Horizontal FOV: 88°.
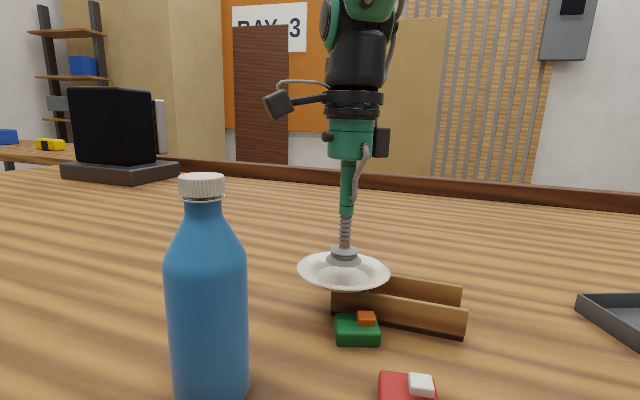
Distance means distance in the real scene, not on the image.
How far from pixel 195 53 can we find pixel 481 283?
4551 mm

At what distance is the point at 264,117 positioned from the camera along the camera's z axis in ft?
15.735

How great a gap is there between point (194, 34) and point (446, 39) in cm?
311.3

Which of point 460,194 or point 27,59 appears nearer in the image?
point 460,194

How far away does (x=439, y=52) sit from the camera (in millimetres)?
3971

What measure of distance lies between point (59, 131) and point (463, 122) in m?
5.160

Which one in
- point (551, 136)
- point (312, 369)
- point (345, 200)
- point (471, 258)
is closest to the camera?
point (312, 369)

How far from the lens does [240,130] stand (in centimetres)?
495.2

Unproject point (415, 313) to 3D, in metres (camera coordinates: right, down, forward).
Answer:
(0.112, 0.133, 0.388)

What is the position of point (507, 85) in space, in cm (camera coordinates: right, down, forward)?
(218.4, -133.4, 385.5)

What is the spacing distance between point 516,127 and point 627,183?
4.503 ft

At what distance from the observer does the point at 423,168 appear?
432.0cm

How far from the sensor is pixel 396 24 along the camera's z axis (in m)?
0.356

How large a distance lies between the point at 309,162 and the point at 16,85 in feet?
11.995

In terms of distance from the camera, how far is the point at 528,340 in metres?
0.390

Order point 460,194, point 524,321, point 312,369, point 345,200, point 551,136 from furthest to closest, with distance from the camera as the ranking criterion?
point 551,136 > point 460,194 > point 524,321 > point 345,200 > point 312,369

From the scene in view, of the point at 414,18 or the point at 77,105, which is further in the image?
the point at 414,18

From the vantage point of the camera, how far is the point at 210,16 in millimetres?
4396

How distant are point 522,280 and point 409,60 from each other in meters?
4.074

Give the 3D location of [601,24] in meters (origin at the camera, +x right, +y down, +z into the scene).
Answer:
(3.048, -1.900, 3.583)

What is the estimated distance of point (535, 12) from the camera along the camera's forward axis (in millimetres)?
3628

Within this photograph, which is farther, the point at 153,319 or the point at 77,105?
the point at 77,105

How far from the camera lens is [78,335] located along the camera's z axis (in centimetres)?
37.1
